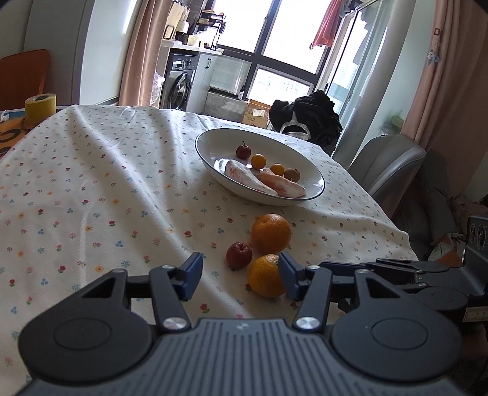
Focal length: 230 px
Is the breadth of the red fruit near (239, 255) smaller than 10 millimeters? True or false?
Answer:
False.
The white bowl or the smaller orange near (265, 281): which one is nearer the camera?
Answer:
smaller orange
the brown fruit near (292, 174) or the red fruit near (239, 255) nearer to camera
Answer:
red fruit
